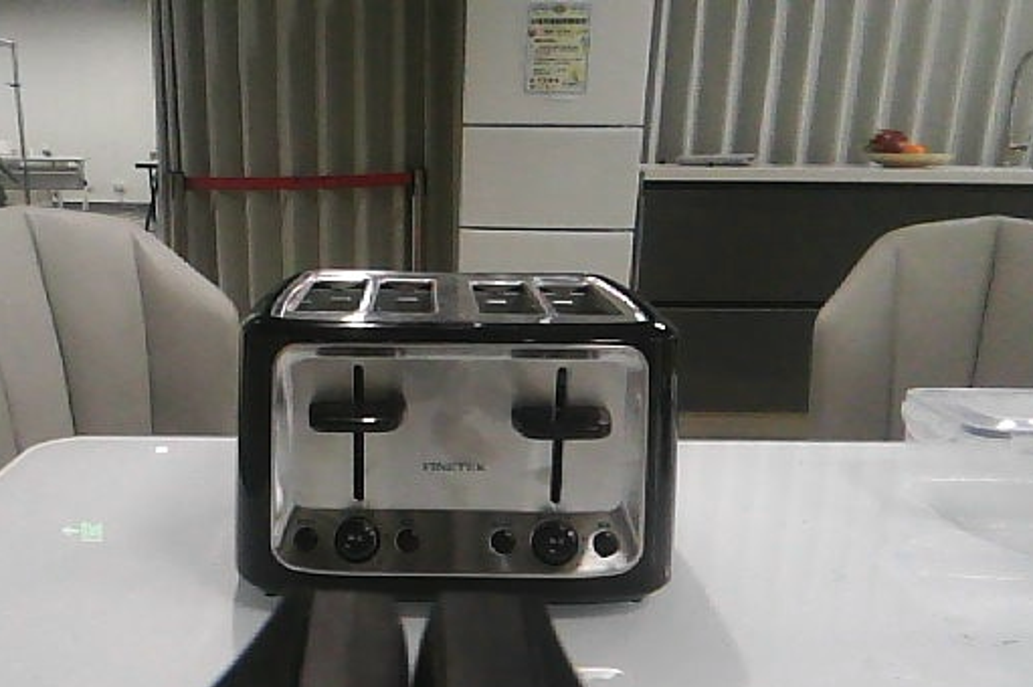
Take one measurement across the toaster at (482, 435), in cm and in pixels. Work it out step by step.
Physical size ~ 25.1 cm
Endpoints: (240, 432), (676, 439)
Size in the image = sqrt((676 - 240)**2 + (439 - 432)**2) = 436 px
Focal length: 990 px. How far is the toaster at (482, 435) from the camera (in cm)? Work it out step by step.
Distance = focal length * physical size / size in the image = 990 * 25.1 / 436 = 57.0 cm
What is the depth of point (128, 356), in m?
1.588
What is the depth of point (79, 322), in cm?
153.9
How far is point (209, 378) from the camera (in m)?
1.616
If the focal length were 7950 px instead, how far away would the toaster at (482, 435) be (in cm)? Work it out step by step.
Distance = focal length * physical size / size in the image = 7950 * 25.1 / 436 = 457.7 cm
